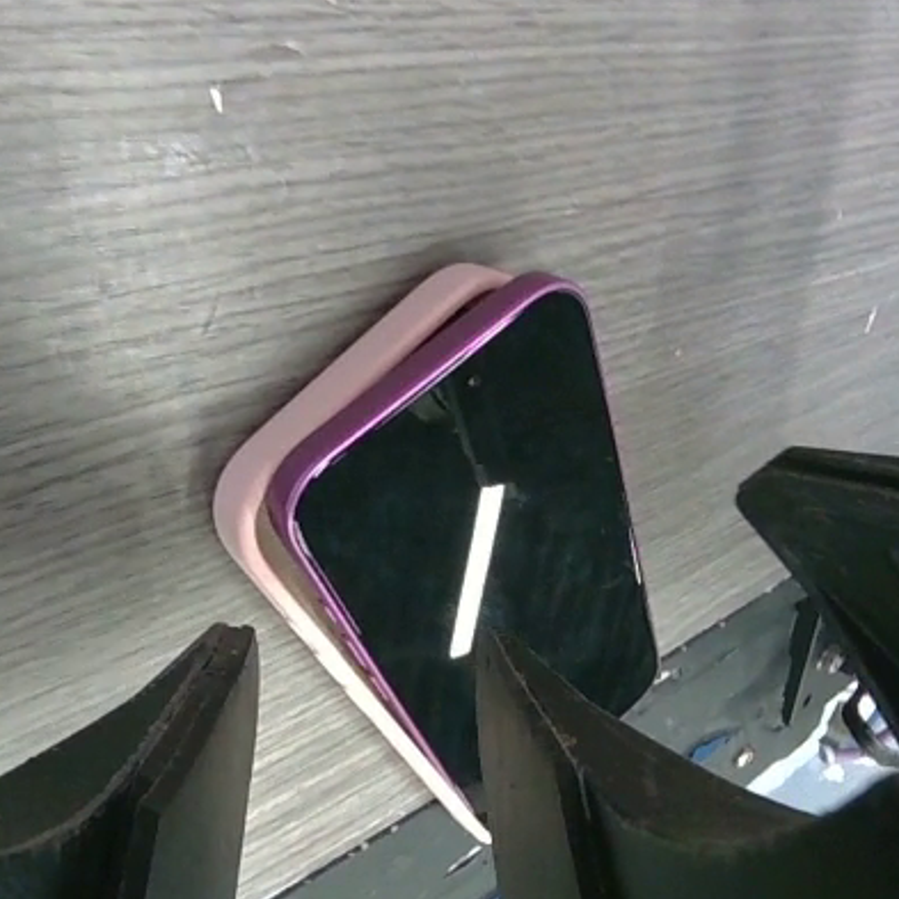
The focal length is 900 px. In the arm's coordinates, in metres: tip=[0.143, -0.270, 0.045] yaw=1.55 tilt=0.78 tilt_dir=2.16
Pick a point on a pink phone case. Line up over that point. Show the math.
Pink phone case: at (250, 481)
Spot straight below the gripper: (297, 606)
Error right in the image ~ -0.005 m
Error up in the image ~ 0.024 m
Image right, in the arm's axes = (cos(yaw), sin(yaw)) = (cos(1.55), sin(1.55)) = (0.021, 1.000)
Image up, in the arm's axes = (-sin(yaw), cos(yaw)) = (-1.000, 0.021)
Move = error right * image right + error up * image up = -0.005 * (0.021, 1.000) + 0.024 * (-1.000, 0.021) = (-0.024, -0.004) m
Target = tip + move = (0.143, -0.270) + (-0.024, -0.004) = (0.119, -0.274) m
Distance to move = sqrt((-0.024)**2 + (-0.004)**2) = 0.024 m
Lined up to begin with (within 0.02 m)? 0.024 >= 0.02, so no
